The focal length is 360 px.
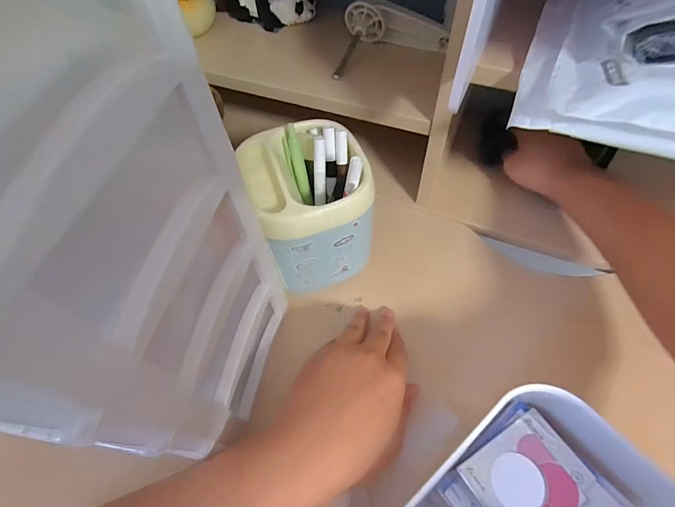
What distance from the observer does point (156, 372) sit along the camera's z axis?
15.4 centimetres

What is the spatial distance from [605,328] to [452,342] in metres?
0.136

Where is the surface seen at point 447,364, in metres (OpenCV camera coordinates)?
(0.096, 0.097, 0.316)

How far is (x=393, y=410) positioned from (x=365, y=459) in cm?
3.5

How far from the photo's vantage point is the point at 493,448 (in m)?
0.219

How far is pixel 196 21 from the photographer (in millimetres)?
401

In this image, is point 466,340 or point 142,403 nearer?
point 142,403

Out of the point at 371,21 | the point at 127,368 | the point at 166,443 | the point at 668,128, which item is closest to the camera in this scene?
the point at 127,368

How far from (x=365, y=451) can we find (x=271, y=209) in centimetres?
17.9

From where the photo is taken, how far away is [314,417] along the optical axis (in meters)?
0.220

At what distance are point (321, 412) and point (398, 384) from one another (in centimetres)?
5.8

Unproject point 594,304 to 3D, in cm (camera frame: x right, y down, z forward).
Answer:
(23.7, 4.7, 33.5)

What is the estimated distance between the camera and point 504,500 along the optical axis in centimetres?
20.5

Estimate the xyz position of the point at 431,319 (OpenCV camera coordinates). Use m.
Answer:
(0.088, 0.062, 0.341)

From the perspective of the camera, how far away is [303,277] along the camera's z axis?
1.033 ft

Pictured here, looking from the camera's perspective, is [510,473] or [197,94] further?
[510,473]

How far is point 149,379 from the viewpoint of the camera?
0.495 feet

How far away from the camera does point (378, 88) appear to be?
0.348 meters

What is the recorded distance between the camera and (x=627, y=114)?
20.7 centimetres

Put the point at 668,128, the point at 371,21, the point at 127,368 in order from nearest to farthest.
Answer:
the point at 127,368 → the point at 668,128 → the point at 371,21

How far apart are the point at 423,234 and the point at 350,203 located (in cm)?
14.9

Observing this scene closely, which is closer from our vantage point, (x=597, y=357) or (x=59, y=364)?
(x=59, y=364)
